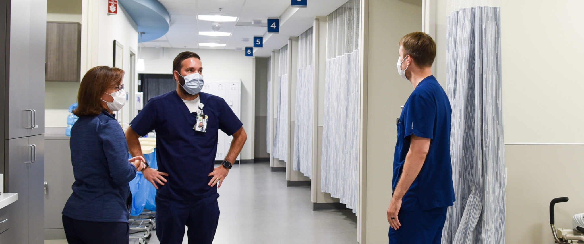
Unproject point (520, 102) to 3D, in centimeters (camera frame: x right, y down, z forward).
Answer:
(141, -12, 291)

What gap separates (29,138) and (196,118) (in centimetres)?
88

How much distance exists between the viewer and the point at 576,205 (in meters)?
3.01

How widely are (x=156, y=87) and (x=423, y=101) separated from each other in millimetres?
11687

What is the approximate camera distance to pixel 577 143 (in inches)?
118

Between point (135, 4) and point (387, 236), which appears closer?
point (387, 236)

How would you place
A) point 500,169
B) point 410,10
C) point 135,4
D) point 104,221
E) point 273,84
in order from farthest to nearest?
point 273,84
point 135,4
point 410,10
point 500,169
point 104,221

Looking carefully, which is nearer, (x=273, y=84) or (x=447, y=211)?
(x=447, y=211)

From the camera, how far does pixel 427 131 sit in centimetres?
217

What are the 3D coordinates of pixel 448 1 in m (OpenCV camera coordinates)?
(0.96, -0.74, 2.93)

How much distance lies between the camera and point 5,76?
2.30 meters

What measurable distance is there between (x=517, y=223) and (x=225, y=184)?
612 centimetres

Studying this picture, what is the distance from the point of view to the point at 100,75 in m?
2.29

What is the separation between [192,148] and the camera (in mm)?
2591

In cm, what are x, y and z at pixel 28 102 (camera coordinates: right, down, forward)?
(-137, -10, 258)

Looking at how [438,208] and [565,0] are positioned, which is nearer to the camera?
[438,208]

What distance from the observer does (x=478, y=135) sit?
266 centimetres

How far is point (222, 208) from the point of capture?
20.9 ft

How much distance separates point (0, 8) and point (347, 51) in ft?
12.2

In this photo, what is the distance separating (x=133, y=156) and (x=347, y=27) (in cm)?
339

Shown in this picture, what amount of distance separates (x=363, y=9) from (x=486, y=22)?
187 cm

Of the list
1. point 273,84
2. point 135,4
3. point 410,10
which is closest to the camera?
point 410,10

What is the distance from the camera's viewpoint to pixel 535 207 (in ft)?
9.62
